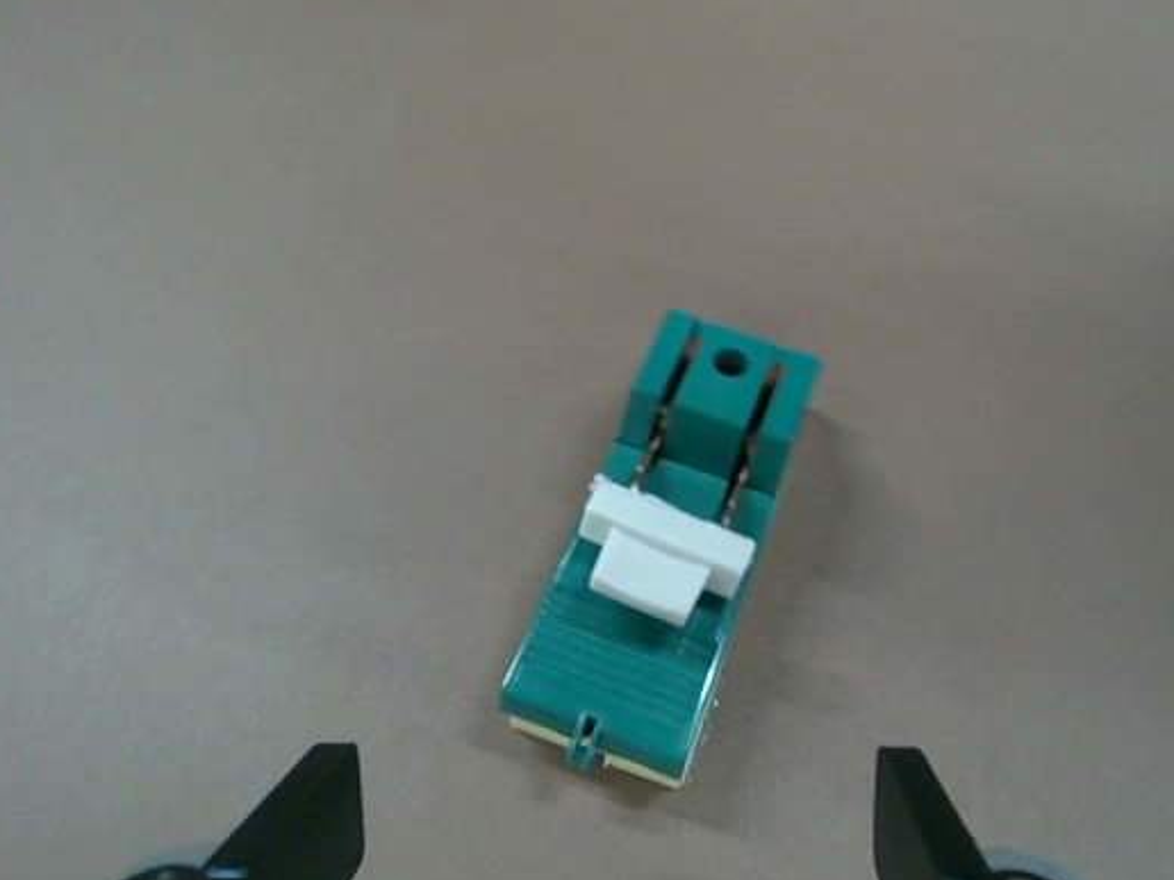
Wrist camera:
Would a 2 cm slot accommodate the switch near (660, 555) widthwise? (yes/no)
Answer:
No
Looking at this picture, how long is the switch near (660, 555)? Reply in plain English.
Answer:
Maybe 10.9 cm.
